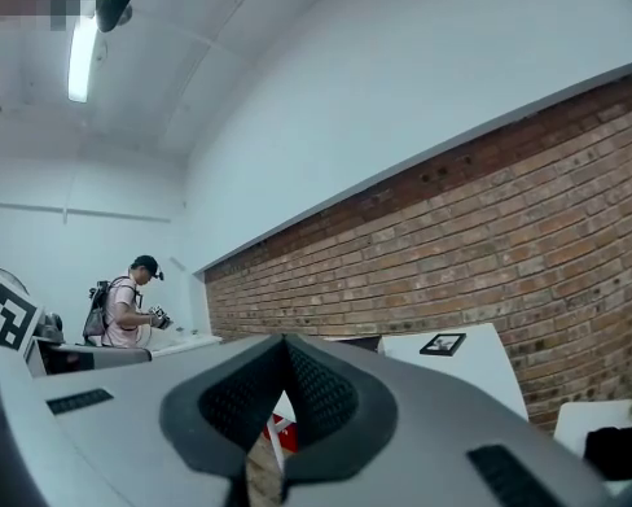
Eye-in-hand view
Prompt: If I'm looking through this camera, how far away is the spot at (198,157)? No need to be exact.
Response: 2.0 m

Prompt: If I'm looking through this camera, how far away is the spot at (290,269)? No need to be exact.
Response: 1.2 m

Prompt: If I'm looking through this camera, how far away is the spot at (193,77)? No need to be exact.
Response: 1.2 m

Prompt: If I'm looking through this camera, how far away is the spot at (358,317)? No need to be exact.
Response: 1.0 m

